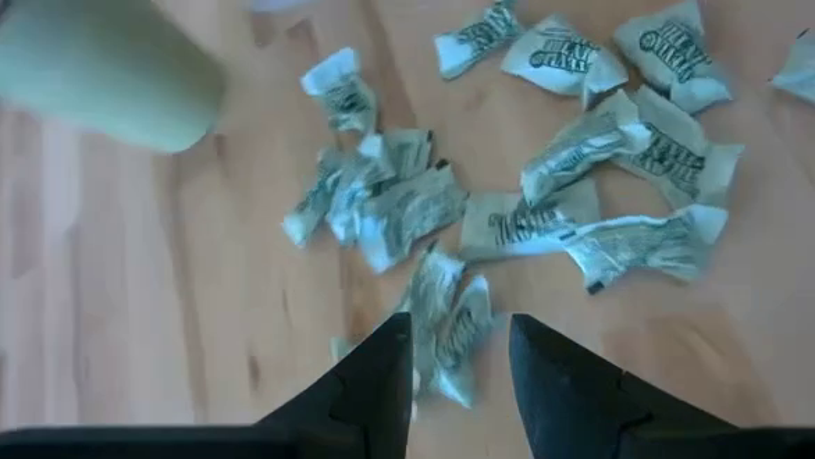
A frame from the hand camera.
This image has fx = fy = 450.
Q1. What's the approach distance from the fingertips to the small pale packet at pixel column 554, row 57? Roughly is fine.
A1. 5 inches.

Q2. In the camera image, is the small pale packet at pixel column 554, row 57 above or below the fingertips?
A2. Above.

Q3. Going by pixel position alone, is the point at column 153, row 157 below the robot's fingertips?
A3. No.

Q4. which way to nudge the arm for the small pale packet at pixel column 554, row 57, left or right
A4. Right.

